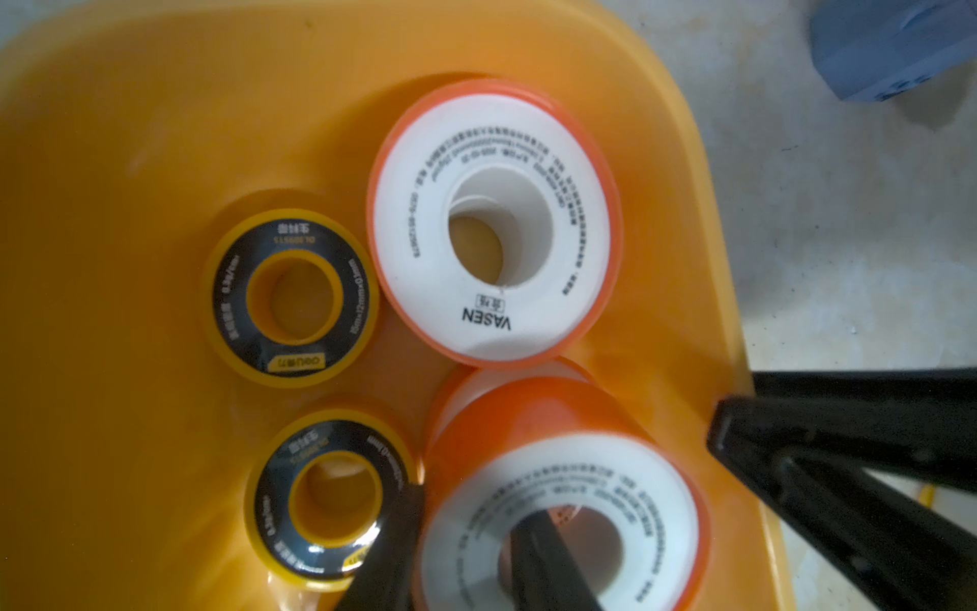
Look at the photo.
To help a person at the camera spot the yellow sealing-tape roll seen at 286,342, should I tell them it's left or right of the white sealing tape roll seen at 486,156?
left

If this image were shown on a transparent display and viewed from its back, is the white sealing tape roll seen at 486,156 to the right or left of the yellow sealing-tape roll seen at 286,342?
left

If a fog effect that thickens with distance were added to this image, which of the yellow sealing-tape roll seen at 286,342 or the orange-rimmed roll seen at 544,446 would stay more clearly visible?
the orange-rimmed roll

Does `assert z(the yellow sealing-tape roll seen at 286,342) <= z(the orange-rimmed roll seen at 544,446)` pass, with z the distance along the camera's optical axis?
no

